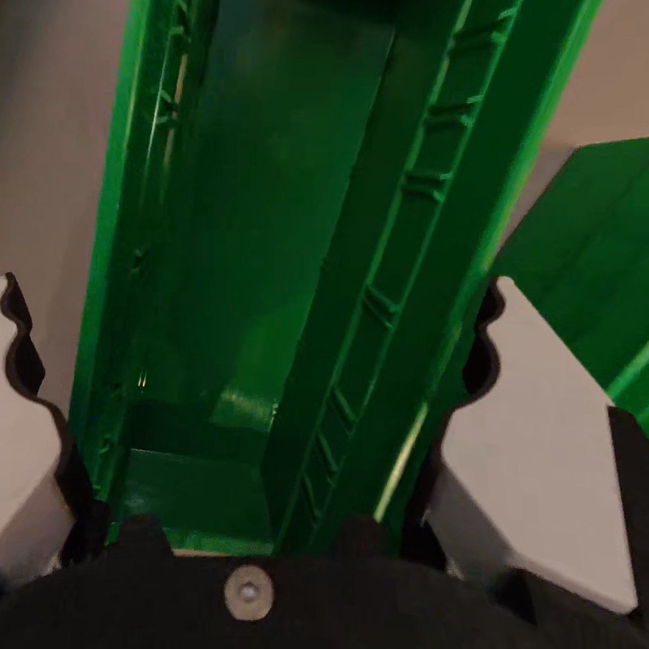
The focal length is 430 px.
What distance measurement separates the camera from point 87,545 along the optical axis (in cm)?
14.9

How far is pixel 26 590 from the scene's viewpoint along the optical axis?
4.6 cm

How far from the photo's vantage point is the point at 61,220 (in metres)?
0.181

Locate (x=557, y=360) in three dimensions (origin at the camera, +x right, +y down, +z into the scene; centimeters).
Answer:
(4.7, 0.7, 10.0)

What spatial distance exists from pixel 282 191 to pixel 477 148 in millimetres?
94

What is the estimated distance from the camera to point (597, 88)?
0.225 m

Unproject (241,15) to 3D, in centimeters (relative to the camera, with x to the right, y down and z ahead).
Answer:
(-3.5, -12.8, 16.3)

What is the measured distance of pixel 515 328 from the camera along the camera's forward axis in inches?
4.26

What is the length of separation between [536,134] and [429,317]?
5.6cm

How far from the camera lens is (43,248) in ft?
0.602

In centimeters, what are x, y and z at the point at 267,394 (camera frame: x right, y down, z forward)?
(-3.5, 3.8, 23.9)

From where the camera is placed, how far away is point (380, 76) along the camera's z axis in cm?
18.7

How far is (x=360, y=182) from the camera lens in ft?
0.629

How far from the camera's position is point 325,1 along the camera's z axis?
17.0cm

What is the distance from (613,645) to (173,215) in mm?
171

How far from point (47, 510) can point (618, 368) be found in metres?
0.167
